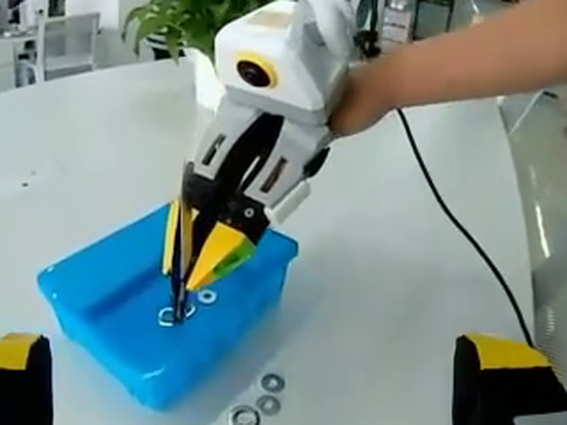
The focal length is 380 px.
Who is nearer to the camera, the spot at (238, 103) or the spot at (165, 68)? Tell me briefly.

Closer: the spot at (238, 103)

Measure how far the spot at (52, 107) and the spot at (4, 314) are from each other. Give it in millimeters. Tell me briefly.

I'd say 615 millimeters.

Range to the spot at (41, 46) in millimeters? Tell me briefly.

I'd estimate 1805 millimeters.

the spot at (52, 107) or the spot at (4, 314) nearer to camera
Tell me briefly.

Pretty sure it's the spot at (4, 314).

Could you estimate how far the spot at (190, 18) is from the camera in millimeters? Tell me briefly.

Roughly 615 millimeters from the viewpoint.

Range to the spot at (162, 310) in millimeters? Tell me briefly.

Looks like 278 millimeters.

